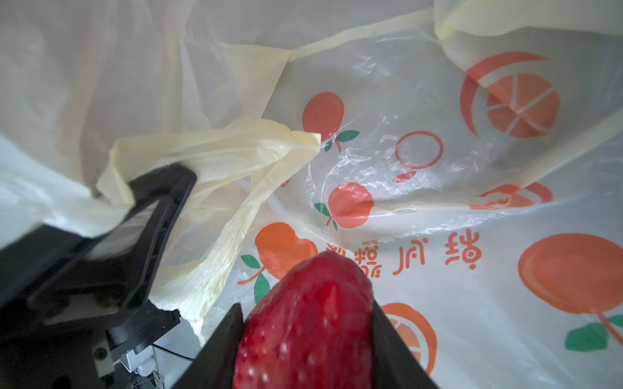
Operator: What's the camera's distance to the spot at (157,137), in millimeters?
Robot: 93
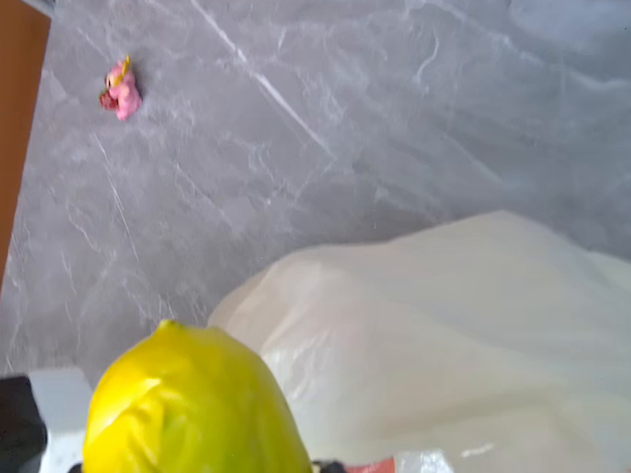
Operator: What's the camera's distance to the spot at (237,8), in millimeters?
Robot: 502
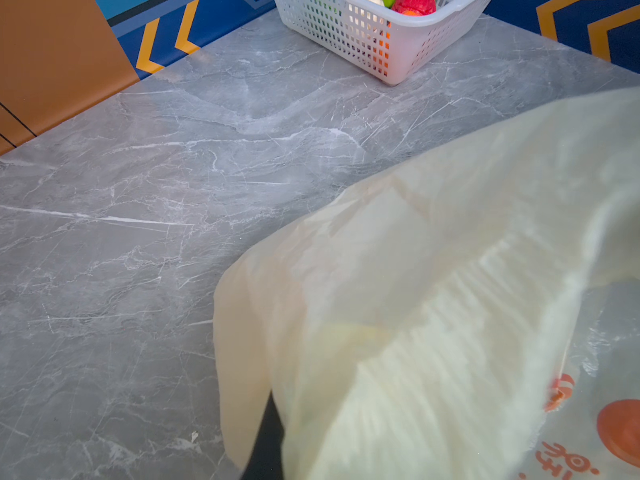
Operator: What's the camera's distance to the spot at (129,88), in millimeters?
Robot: 439
